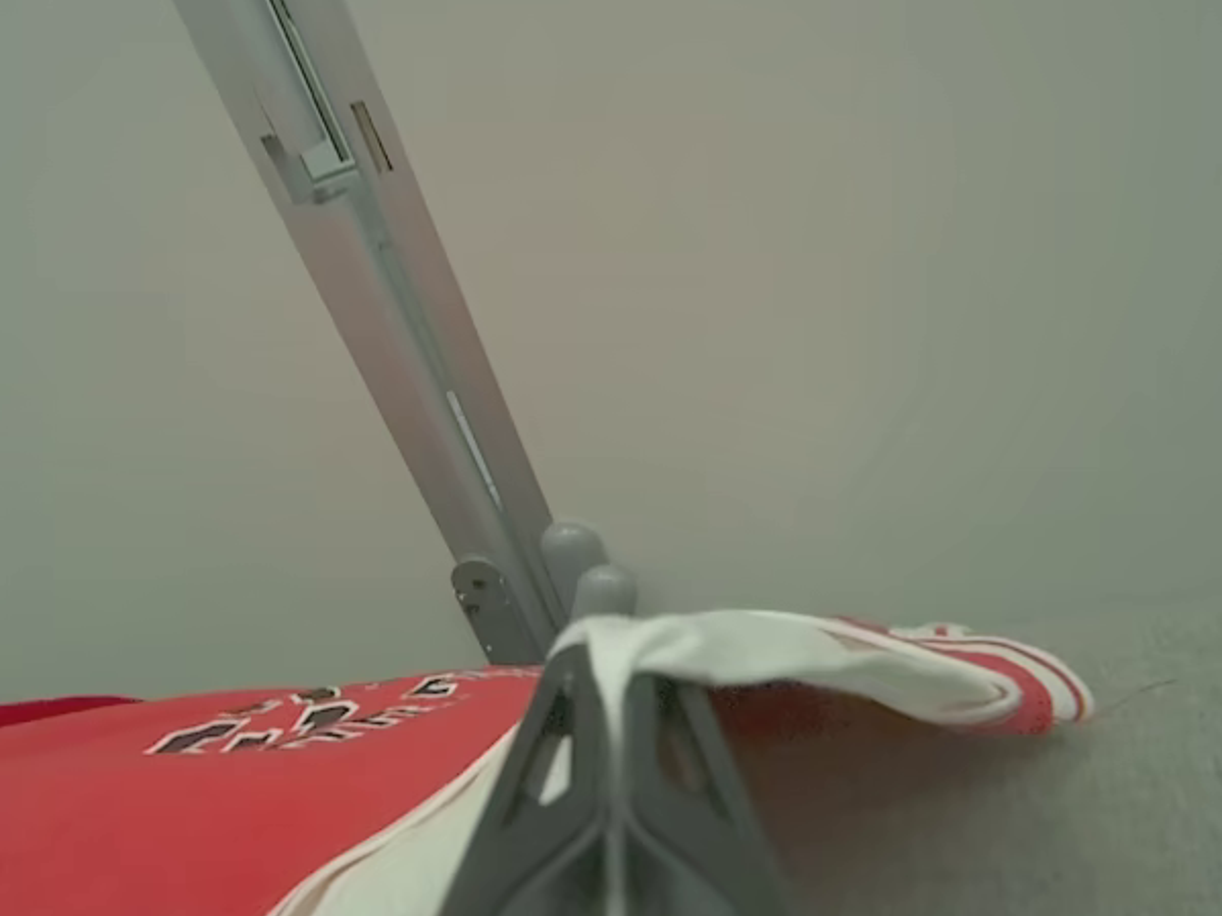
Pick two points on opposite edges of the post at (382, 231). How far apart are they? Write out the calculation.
Real size ≈ 7.5 cm
Endpoints: (306, 268), (429, 209)
Size in pixels = √((429 - 306)² + (268 - 209)²) = 136 px
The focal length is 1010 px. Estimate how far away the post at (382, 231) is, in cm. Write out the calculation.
Distance from the camera = focal length × real size / size in pixels = 1010 × 7.5 / 136 = 55.7 cm
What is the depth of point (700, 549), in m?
0.60
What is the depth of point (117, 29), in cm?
48.3
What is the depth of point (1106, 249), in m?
0.46
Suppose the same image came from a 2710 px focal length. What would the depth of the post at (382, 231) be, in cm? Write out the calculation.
Distance from the camera = focal length × real size / size in pixels = 2710 × 7.5 / 136 = 149.4 cm
